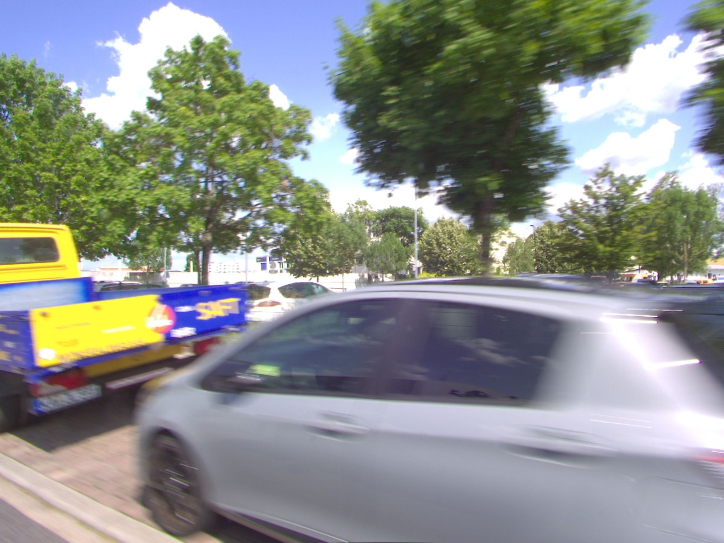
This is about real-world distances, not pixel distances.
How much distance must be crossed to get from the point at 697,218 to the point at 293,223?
33727mm

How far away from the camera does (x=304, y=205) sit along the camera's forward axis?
13.2m

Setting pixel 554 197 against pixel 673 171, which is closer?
pixel 554 197

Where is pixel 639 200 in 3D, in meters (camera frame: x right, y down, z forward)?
(13.17, -3.25, 20.64)

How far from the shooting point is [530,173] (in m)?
8.50

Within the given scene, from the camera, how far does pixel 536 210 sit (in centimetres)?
850

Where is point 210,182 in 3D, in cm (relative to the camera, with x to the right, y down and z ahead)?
(-476, -269, 1425)

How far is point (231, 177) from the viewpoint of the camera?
10.8m

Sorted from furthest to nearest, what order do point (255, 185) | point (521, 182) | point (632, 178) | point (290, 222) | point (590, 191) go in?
point (590, 191) > point (632, 178) > point (290, 222) > point (255, 185) > point (521, 182)

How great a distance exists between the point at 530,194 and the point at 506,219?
80 cm

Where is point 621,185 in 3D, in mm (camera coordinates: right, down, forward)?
(11827, -3772, 19841)

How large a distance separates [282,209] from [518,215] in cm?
746

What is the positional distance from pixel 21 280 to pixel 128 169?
19.4 feet

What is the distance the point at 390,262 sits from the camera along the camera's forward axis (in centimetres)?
5128

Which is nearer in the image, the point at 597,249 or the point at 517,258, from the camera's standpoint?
the point at 597,249

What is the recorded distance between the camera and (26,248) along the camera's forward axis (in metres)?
7.63

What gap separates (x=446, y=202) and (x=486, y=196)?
2.48 ft

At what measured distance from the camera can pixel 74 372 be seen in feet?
14.1

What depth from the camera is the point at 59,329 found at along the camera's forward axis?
3788mm

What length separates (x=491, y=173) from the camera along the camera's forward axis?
24.7ft

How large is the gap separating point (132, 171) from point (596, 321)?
1270cm

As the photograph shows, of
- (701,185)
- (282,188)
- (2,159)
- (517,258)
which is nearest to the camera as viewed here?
(282,188)
